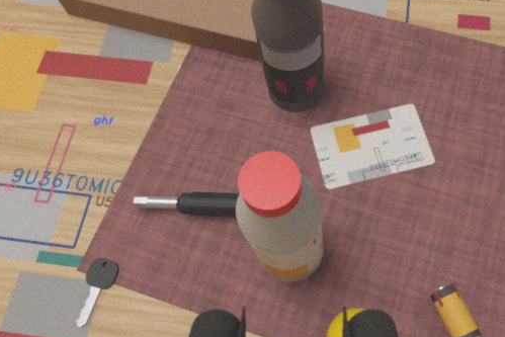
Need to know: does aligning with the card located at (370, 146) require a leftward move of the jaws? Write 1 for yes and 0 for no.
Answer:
0
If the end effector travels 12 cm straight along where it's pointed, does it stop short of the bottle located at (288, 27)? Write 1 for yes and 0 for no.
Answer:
1
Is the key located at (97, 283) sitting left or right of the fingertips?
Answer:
Left
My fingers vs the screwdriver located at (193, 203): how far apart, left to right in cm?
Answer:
Left by 7.5 cm
